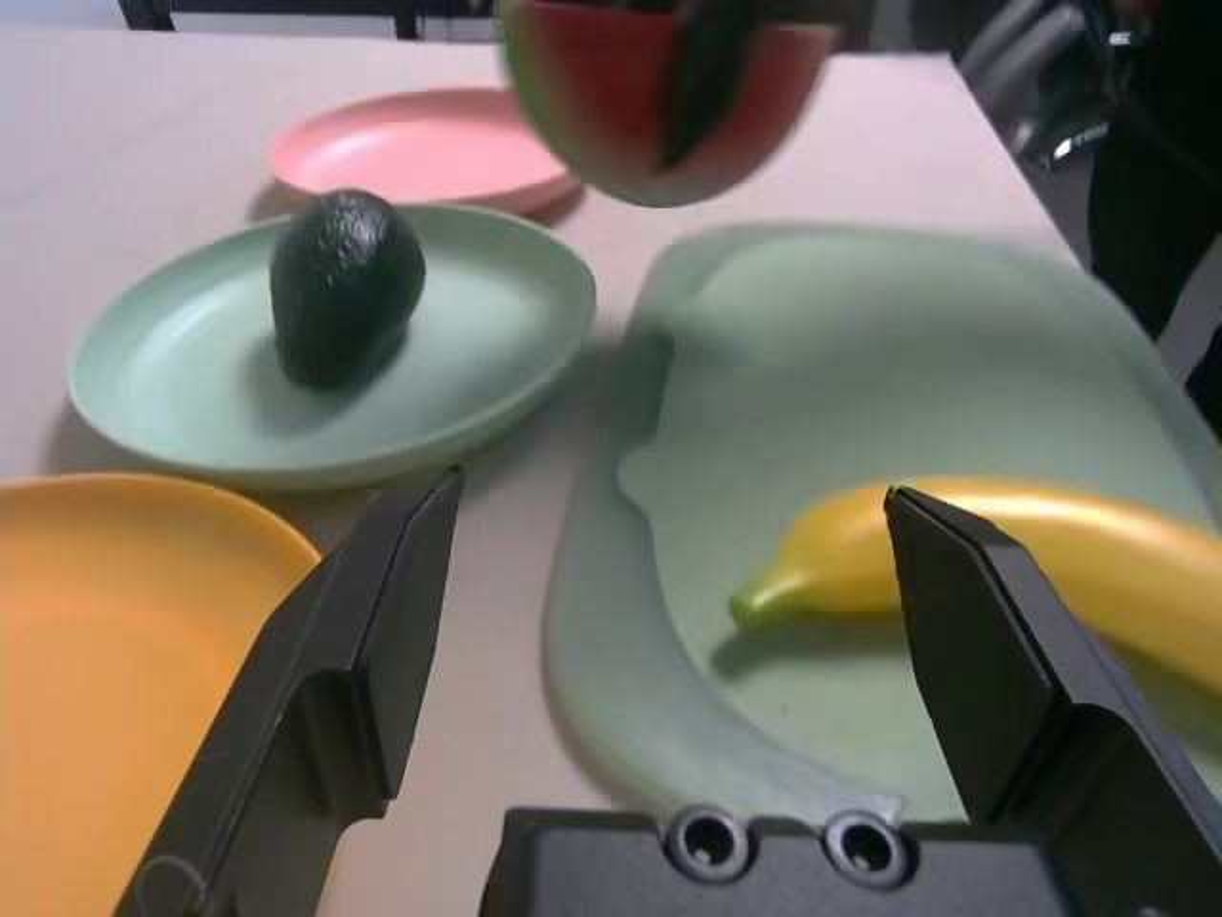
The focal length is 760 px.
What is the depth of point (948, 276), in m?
0.359
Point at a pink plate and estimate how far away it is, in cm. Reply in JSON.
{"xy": [440, 144], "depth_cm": 48.8}
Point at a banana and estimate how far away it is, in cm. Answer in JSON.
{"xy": [1135, 572], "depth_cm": 18.6}
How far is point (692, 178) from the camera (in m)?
0.262
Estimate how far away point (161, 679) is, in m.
0.197
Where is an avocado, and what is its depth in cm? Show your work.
Location: (346, 258)
Opposite edges: (348, 190), (348, 383)
Size in the image = 383 - 190 = 193 px
Actual size ≈ 7.5 cm
Distance from the camera = focal length · actual size / size in the image = 760 · 7.5 / 193 = 29.5 cm
